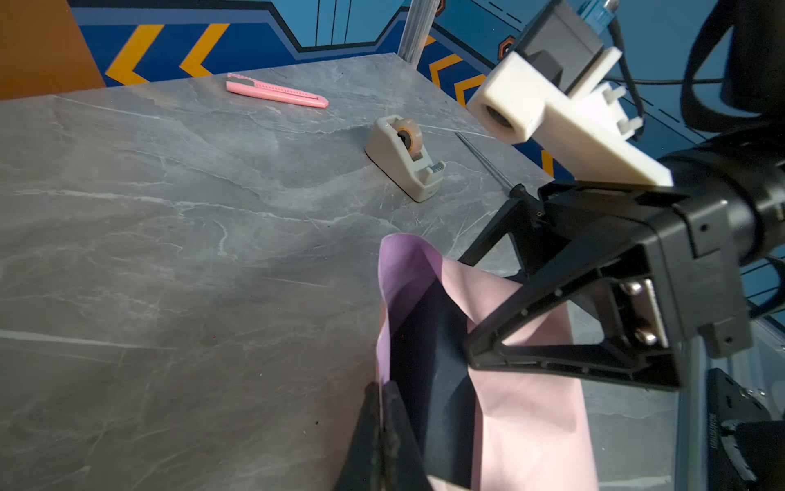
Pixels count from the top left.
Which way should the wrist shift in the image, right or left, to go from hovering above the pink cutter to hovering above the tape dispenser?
right

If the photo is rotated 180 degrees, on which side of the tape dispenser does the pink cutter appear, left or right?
right

